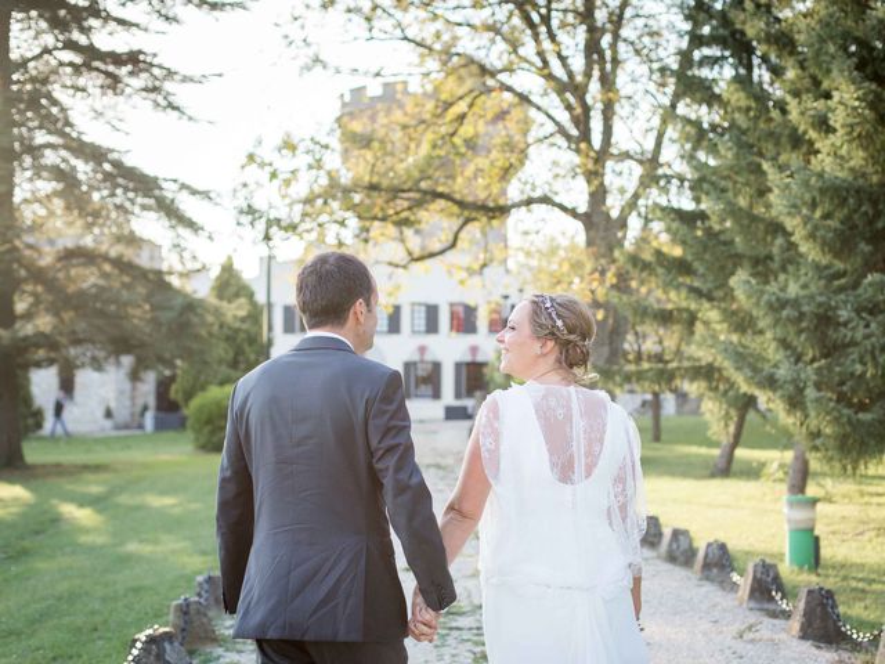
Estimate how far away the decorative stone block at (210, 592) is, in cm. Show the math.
Endpoints: (211, 573), (211, 610)
Physical size ≈ 29.8 cm
Apparent size = 610 - 573 = 37 px
Focal length ≈ 1010 px
Depth = focal length · physical size / apparent size = 1010 · 29.8 / 37 = 813.5 cm
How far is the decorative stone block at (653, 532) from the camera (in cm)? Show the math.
Endpoints: (656, 515), (649, 548)
Physical size ≈ 39.9 cm
Apparent size = √((656 - 649)² + (548 - 515)²) = 34 px
Depth = focal length · physical size / apparent size = 1010 · 39.9 / 34 = 1185.3 cm
